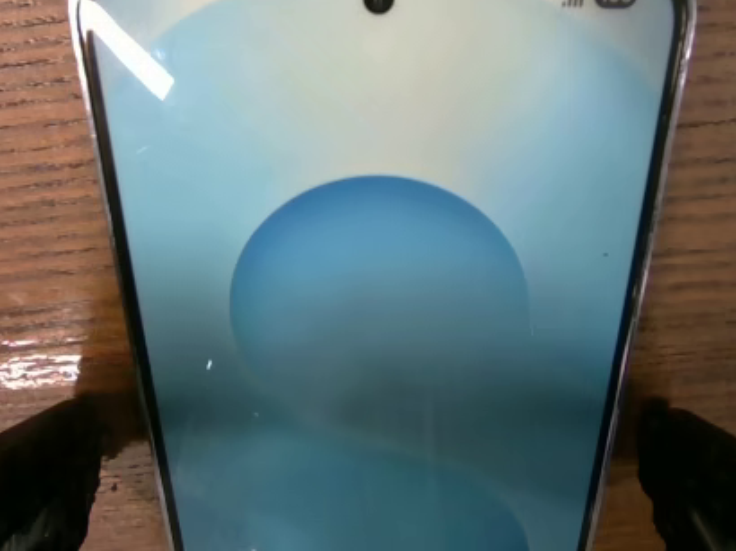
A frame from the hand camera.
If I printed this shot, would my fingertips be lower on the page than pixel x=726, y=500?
no
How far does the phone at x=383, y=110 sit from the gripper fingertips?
0.054 m
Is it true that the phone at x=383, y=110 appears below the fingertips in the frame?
no
